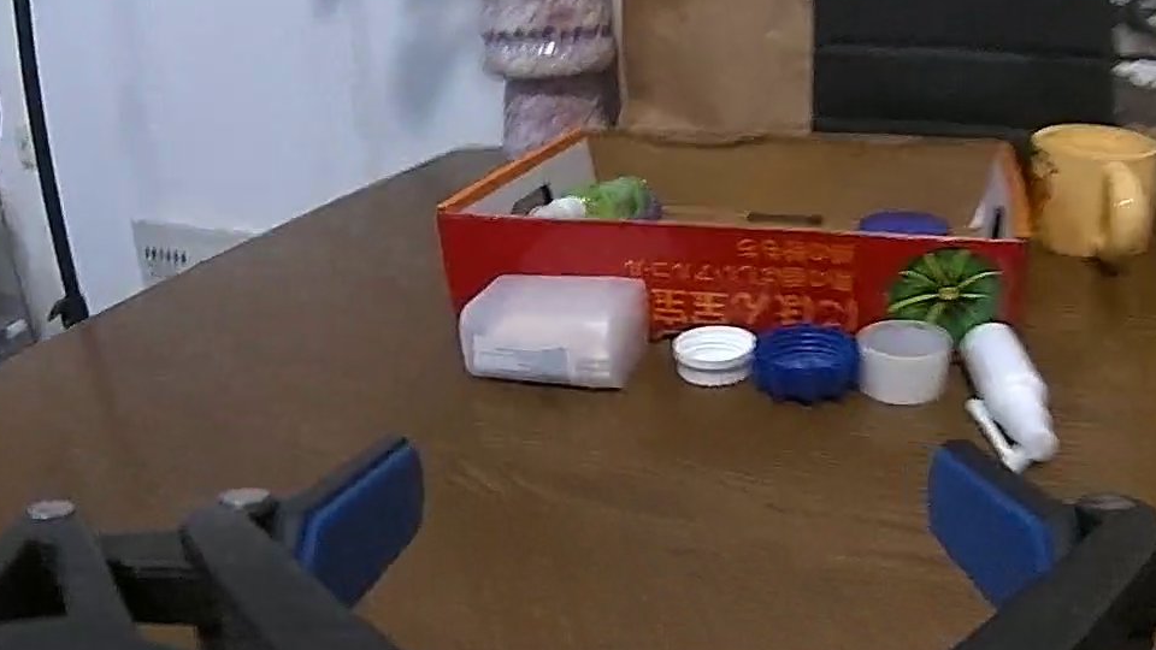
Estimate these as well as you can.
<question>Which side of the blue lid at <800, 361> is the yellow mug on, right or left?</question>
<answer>right</answer>
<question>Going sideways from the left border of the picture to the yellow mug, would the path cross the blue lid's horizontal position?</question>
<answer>yes</answer>
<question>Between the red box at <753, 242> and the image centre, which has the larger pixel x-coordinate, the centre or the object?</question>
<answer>the object</answer>
